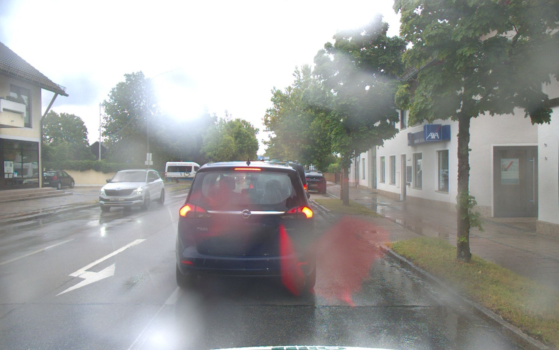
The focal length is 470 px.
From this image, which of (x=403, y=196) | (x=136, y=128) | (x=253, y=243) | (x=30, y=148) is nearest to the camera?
(x=253, y=243)

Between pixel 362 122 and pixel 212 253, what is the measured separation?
14.5 meters

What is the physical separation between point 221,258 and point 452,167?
14.2 metres

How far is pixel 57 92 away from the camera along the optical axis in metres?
28.6

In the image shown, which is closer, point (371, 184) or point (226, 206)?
point (226, 206)

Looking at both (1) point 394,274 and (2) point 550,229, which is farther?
(2) point 550,229

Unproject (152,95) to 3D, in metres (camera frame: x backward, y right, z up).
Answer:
(-47.98, -13.41, 7.48)

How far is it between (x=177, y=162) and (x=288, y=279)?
5537 centimetres

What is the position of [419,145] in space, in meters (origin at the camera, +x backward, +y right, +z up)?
(-21.88, 6.33, 1.19)

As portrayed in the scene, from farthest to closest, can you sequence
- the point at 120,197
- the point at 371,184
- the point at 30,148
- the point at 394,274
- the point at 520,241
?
1. the point at 371,184
2. the point at 30,148
3. the point at 120,197
4. the point at 520,241
5. the point at 394,274

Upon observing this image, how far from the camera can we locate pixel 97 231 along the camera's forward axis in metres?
12.3

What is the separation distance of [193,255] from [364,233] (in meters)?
7.26

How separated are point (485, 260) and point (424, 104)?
277cm

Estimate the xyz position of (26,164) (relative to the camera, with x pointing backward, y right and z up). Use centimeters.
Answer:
(-2868, -1573, 45)

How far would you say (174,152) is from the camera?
158 feet

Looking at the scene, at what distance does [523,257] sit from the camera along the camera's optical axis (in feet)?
27.6

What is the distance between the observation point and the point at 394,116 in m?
19.3

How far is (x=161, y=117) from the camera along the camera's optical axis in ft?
153

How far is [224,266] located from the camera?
541cm

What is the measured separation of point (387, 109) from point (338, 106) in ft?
10.3

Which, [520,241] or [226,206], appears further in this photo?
[520,241]

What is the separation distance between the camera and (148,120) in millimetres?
43689

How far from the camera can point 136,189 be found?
18.8 m
